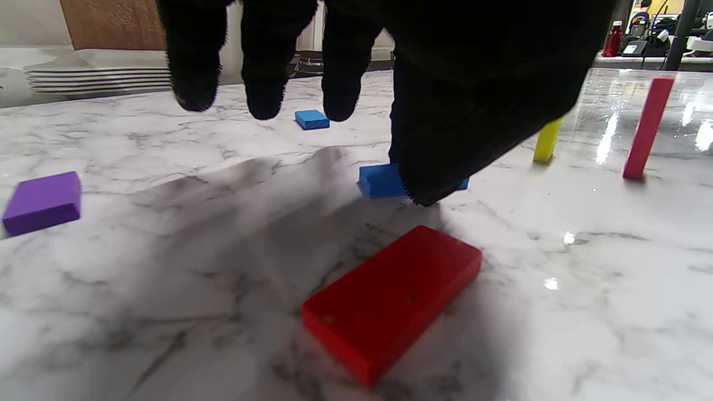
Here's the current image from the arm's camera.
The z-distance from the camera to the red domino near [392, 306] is 6.2 cm.
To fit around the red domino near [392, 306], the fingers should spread 2.0 cm.
